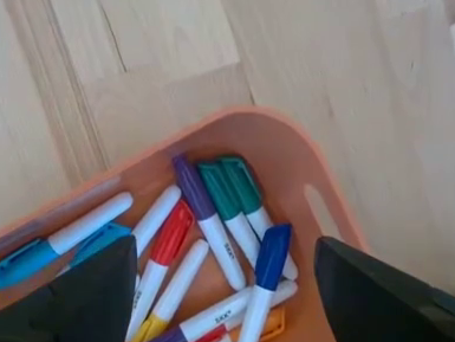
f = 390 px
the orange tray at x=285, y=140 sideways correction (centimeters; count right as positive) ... 3
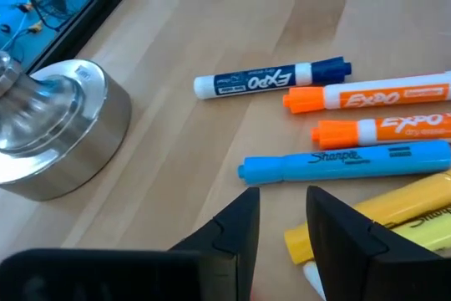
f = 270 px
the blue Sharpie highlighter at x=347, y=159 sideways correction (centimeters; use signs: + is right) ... 4
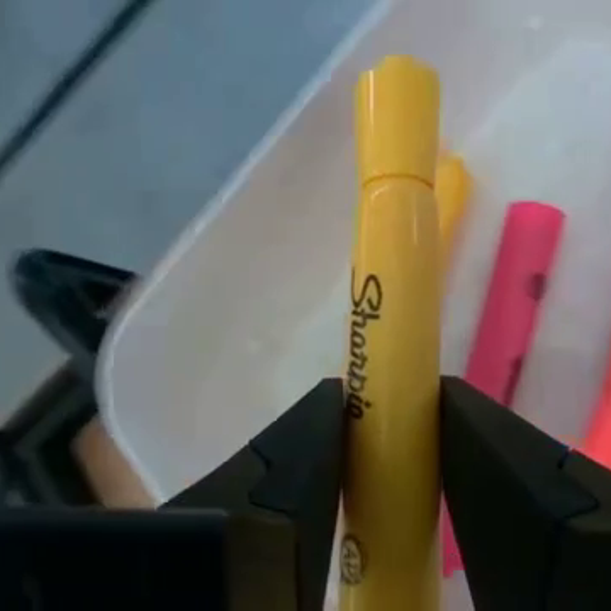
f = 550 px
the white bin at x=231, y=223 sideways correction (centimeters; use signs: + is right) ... -4
